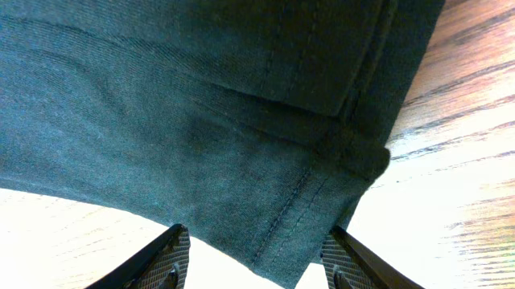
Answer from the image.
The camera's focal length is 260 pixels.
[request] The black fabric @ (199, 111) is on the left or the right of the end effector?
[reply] Left.
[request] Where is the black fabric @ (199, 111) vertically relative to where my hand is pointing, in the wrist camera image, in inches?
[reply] 1.8 inches up.
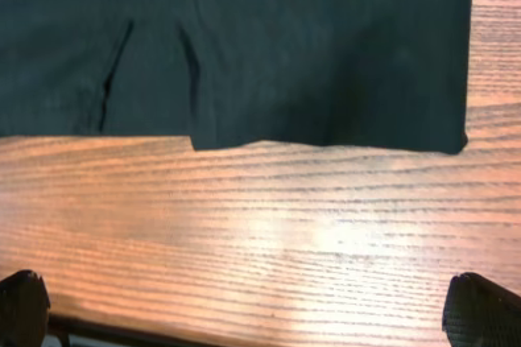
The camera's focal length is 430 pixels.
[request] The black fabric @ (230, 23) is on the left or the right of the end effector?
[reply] Left.
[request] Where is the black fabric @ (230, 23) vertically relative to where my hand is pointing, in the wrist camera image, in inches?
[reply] 1.1 inches up.
